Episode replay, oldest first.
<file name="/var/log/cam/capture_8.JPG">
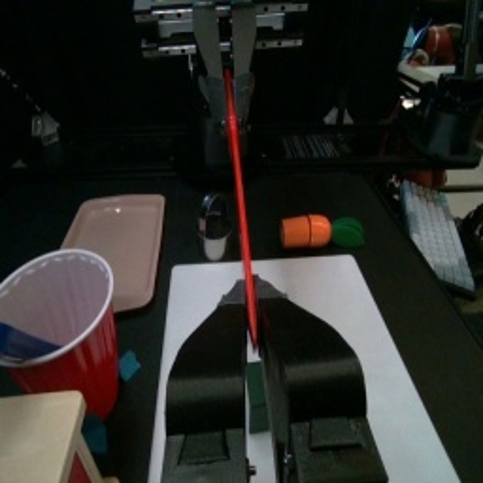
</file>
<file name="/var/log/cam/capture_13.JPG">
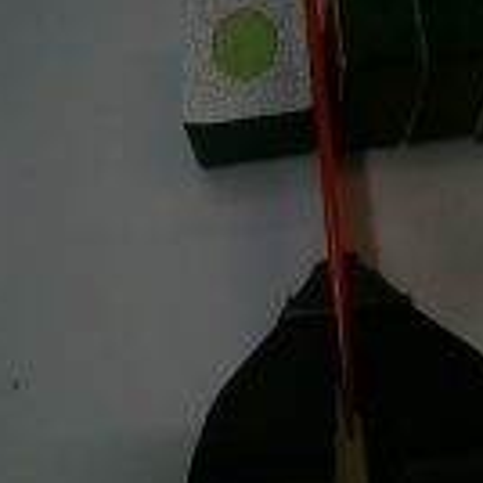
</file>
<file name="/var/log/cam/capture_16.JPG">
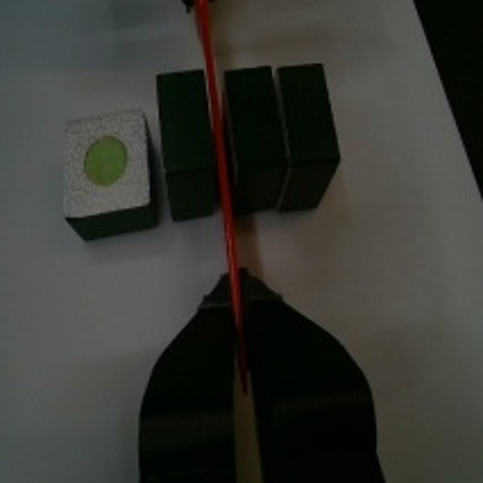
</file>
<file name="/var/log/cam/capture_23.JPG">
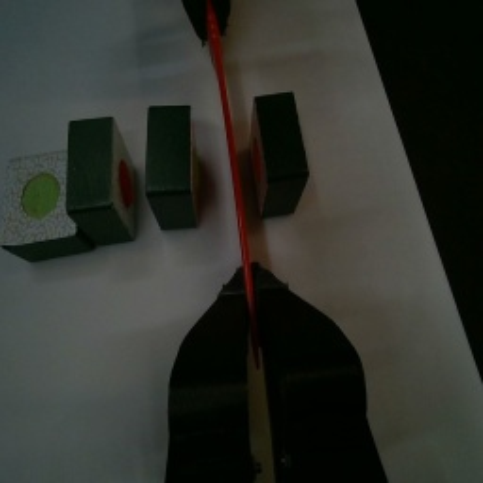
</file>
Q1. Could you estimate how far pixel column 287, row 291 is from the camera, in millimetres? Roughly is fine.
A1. The z-distance from the camera to pixel column 287, row 291 is 109 millimetres.

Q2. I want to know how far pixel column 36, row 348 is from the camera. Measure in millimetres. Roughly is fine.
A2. From the look of it, pixel column 36, row 348 is 136 millimetres from the camera.

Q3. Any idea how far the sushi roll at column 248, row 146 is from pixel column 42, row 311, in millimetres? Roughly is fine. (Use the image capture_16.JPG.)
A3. As the crow flies, the sushi roll at column 248, row 146 to pixel column 42, row 311 is 98 millimetres.

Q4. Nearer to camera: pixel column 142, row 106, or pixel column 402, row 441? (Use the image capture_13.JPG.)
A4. Checking pixel column 142, row 106 against pixel column 402, row 441, the one with less depth is pixel column 402, row 441.

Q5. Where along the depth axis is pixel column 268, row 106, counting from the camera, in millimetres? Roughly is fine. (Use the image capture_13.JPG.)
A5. Pixel column 268, row 106 sits 145 millimetres from the camera.

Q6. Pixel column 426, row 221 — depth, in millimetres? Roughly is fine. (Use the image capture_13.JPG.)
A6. The image puts pixel column 426, row 221 at a depth of 155 millimetres.

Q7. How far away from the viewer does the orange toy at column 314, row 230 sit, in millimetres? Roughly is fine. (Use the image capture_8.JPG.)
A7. Along the camera's viewing axis, the orange toy at column 314, row 230 is 449 millimetres out.

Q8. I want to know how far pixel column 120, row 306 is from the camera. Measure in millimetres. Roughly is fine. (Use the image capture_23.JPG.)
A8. Pixel column 120, row 306 has a depth from the camera of 141 millimetres.

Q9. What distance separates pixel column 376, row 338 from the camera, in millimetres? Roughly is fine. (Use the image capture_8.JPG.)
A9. In camera coordinates, pixel column 376, row 338 has a depth of 349 millimetres.

